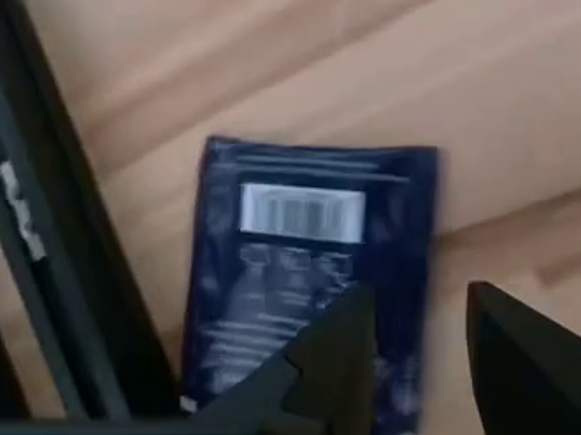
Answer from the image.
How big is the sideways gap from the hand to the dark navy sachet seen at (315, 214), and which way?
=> left 24 mm
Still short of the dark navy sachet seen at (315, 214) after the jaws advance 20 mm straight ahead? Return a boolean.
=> true
